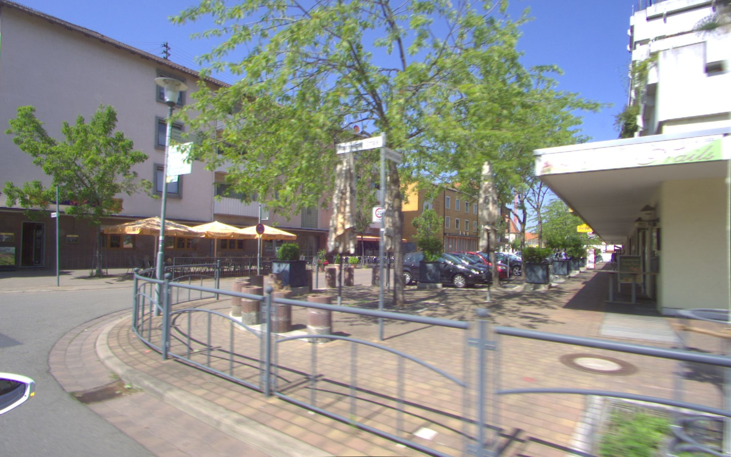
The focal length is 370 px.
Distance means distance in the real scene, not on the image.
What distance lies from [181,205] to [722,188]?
2547 centimetres

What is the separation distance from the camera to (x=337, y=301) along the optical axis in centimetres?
925

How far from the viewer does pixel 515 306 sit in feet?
29.0

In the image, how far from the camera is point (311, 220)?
1323 inches

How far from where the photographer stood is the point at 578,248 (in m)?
23.6

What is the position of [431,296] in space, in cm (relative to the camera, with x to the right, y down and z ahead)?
(181, 163, 1035)

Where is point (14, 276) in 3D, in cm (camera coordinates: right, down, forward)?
(-1445, 162, 1535)

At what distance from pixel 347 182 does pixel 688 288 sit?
279 inches

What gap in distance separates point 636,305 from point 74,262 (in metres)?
24.6

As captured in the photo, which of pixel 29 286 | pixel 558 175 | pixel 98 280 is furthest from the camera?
pixel 98 280

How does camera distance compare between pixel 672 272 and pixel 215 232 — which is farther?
pixel 215 232

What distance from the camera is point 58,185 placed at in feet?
54.3

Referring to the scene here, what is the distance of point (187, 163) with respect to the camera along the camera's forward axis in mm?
7660

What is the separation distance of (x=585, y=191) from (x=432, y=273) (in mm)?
5028

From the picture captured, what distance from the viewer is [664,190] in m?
7.72

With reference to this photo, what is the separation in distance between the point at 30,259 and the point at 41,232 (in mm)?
2237

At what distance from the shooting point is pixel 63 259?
64.0ft

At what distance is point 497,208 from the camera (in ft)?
30.6

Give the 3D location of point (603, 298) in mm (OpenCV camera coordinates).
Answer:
(6769, 1710, 10662)

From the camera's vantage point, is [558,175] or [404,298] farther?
[404,298]

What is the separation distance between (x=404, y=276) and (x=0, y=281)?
15.4m

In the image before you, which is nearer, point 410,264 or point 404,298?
point 404,298

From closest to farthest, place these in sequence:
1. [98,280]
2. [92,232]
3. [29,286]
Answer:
[29,286] → [98,280] → [92,232]
